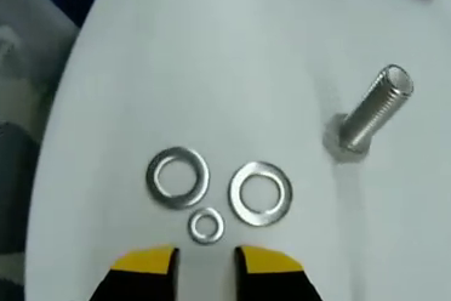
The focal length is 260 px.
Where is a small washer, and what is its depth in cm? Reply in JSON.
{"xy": [205, 214], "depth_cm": 13.2}
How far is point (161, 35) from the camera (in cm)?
20.0
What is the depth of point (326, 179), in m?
0.14
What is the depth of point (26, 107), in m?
0.19
